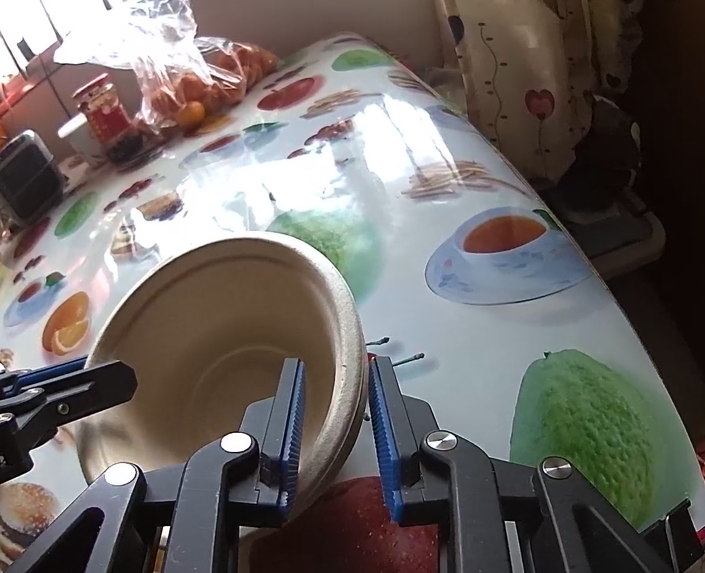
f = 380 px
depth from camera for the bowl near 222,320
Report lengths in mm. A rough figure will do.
In camera coordinates, the bowl near 222,320 has a depth of 173 millimetres.
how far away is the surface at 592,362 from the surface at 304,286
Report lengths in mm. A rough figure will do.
The surface at 304,286 and the surface at 592,362 are 132 millimetres apart.
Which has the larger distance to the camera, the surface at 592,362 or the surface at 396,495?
Comparing how far the surface at 592,362 and the surface at 396,495 are from the camera, the farther is the surface at 592,362.
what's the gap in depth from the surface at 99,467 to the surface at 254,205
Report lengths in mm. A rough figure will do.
With the surface at 99,467 set to zero depth, the surface at 254,205 sits at 177 millimetres.
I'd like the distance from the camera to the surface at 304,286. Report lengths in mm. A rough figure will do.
The surface at 304,286 lies at roughly 150 millimetres from the camera.
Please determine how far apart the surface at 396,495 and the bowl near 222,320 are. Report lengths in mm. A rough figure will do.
From the surface at 396,495 to the bowl near 222,320 it is 128 millimetres.
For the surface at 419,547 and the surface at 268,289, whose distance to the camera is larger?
Measured from the camera, the farther of the surface at 419,547 and the surface at 268,289 is the surface at 268,289.
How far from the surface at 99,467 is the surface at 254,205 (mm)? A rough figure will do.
The estimated distance from the surface at 99,467 to the surface at 254,205 is 226 millimetres.
